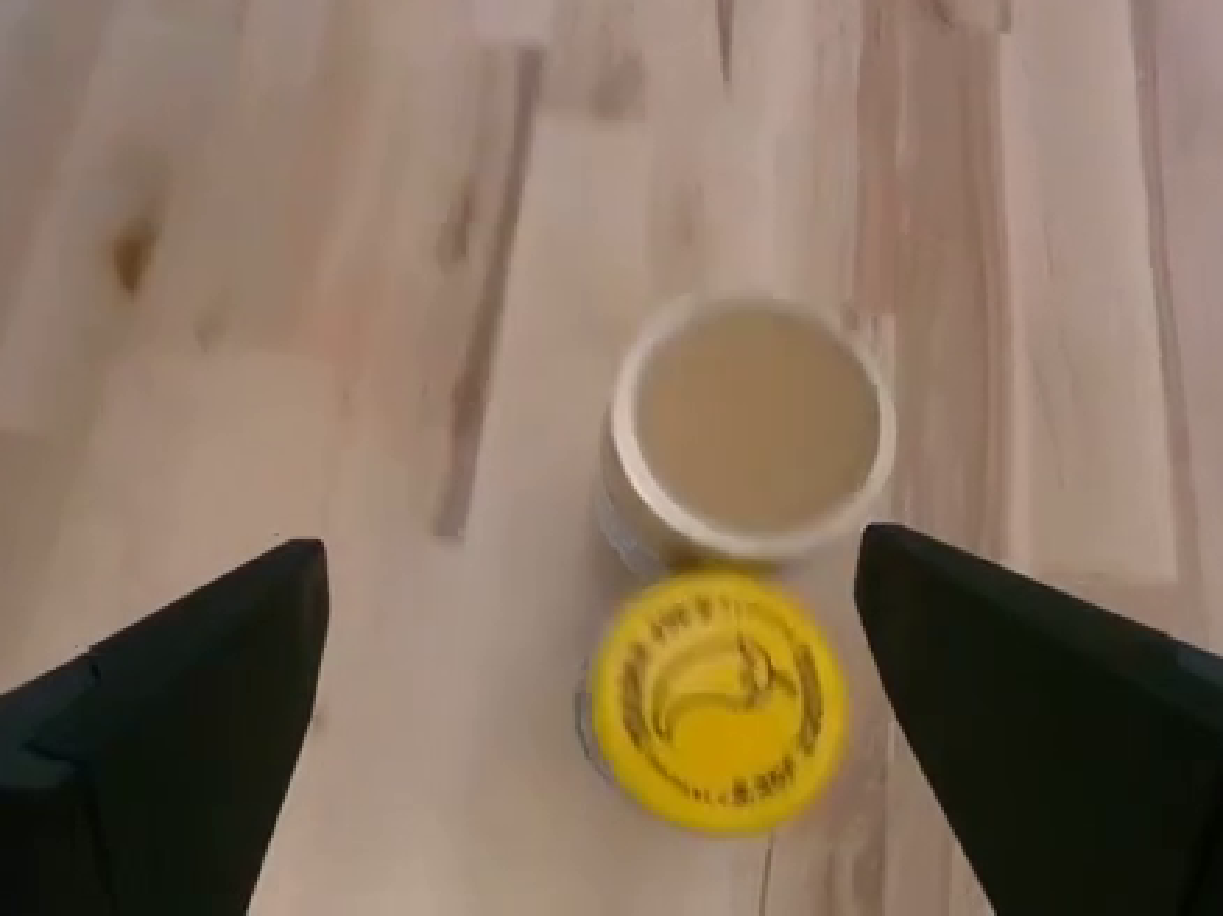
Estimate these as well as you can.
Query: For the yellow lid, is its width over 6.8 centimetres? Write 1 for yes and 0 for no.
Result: 0
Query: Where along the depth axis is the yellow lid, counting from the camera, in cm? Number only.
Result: 17
